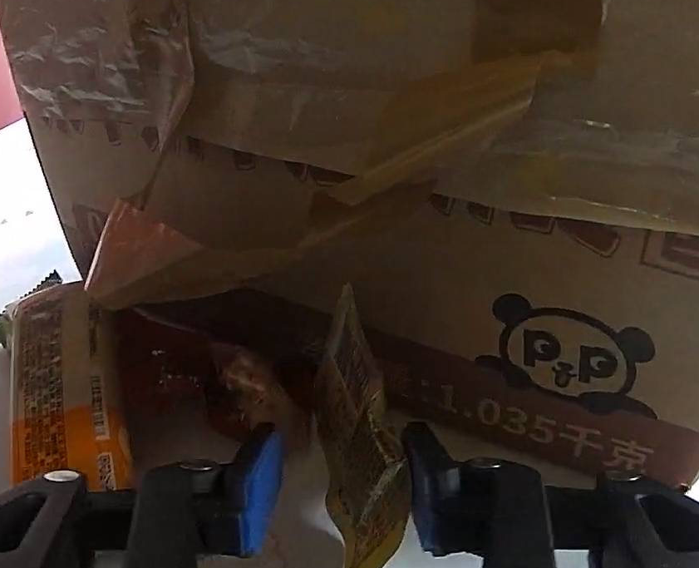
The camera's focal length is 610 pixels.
<question>i need the depth for the point at <672, 323>
I need it in inches.</question>
<answer>5.6 inches</answer>
<question>i need the depth for the point at <21, 321>
I need it in inches.</question>
<answer>8.3 inches</answer>
<question>i need the depth for the point at <525, 367>
I need it in inches.</question>
<answer>6.9 inches</answer>
<question>i need the depth for the point at <226, 36>
I need it in inches.</question>
<answer>6.2 inches</answer>
<question>i need the depth for the point at <101, 225>
I need it in inches.</question>
<answer>10.0 inches</answer>
<question>i need the depth for the point at <75, 248>
I need it in inches.</question>
<answer>11.1 inches</answer>
<question>How far back from the lens is the point at <186, 494>, in inches?</question>
<answer>3.3 inches</answer>
